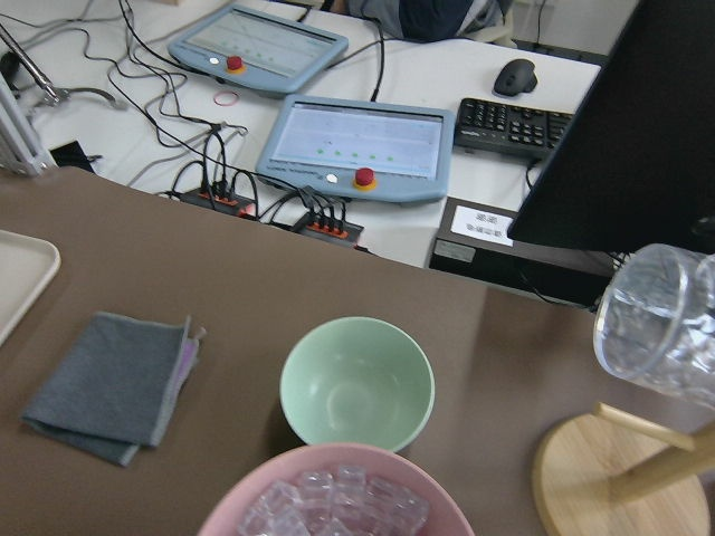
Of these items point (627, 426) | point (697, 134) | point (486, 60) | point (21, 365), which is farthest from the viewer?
point (486, 60)

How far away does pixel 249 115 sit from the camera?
91.8 centimetres

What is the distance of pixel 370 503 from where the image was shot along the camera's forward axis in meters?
0.395

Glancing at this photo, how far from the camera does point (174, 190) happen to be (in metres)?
0.777

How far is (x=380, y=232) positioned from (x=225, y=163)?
0.270 metres

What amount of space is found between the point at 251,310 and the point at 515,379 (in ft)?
0.932

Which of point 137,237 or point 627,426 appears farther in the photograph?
point 137,237

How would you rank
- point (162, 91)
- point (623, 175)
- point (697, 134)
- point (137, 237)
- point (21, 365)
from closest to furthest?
point (697, 134), point (623, 175), point (21, 365), point (137, 237), point (162, 91)

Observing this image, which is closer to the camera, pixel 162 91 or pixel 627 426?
pixel 627 426

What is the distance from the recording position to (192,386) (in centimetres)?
50.5

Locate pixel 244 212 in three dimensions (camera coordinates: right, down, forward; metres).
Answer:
(-0.164, -0.077, 0.738)

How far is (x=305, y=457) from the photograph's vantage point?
381 mm

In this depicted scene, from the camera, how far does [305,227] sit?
2.364 feet

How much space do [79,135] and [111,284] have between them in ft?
1.422

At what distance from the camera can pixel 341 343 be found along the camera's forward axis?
0.495 meters

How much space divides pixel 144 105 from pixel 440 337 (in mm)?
708

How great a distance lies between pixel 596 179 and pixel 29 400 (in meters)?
0.577

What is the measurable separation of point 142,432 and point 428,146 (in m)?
0.586

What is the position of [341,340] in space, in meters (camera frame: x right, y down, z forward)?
(-0.017, 0.070, 0.494)

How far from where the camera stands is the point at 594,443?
0.475m

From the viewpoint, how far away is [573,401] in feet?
1.673

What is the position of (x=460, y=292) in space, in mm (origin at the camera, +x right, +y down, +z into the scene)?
(115, 29, 583)

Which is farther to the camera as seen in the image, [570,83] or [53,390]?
[570,83]
